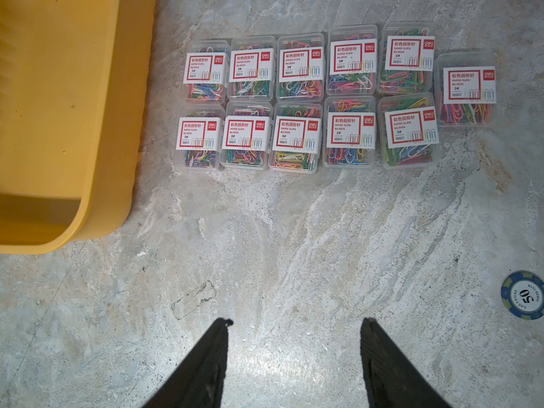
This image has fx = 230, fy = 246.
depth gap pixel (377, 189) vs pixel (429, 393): 18.0 cm
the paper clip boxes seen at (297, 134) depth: 23.6 cm
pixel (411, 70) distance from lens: 21.9 cm
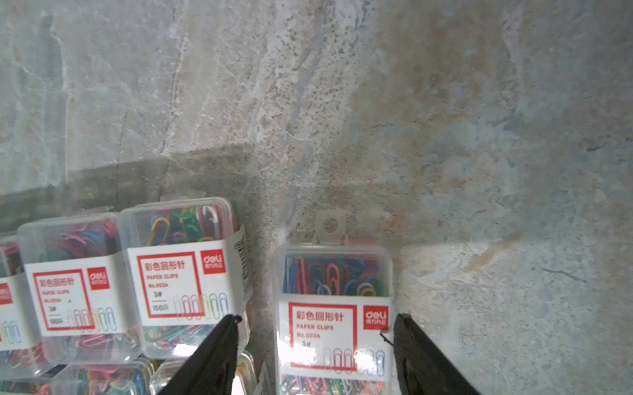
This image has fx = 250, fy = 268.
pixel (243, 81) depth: 12.0 cm
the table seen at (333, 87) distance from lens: 11.6 cm
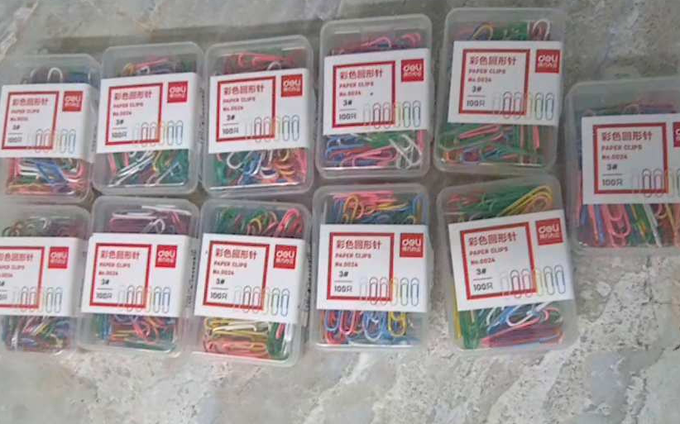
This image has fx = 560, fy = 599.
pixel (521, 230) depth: 24.0 cm
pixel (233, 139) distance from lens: 26.6 cm
